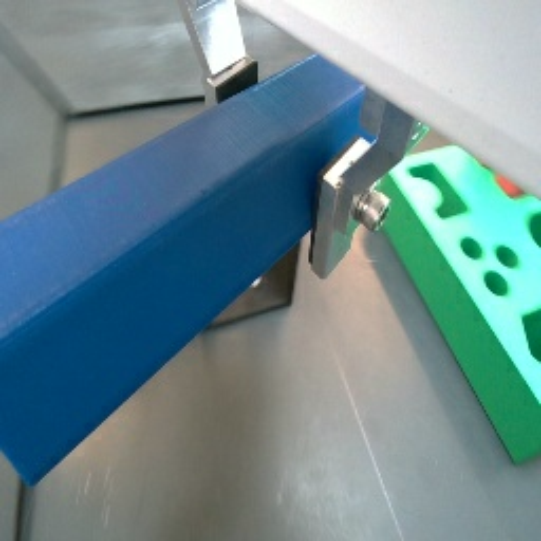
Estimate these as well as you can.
How far does the spot at (343, 419) lie from the point of view of this shot?
=> 10.5 in.
What's the depth of the spot at (478, 402) in this frame?
=> 11.0 in.
Depth reading at the spot at (345, 218)?
=> 4.5 in.
